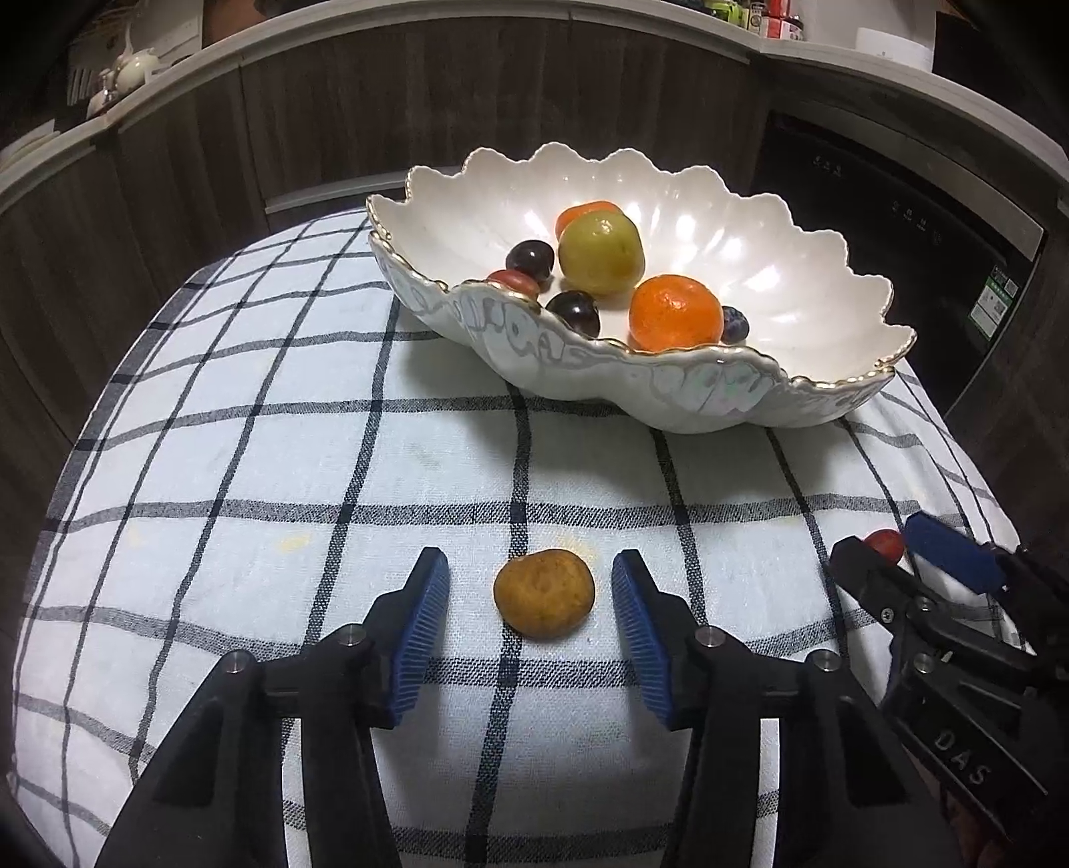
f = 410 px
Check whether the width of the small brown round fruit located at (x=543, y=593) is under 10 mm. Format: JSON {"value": false}
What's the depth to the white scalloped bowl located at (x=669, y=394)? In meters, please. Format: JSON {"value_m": 0.11}
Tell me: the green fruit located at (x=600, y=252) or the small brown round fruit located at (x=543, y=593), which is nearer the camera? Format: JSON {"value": "small brown round fruit"}
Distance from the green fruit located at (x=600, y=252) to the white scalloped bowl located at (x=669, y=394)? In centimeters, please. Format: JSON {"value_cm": 11}
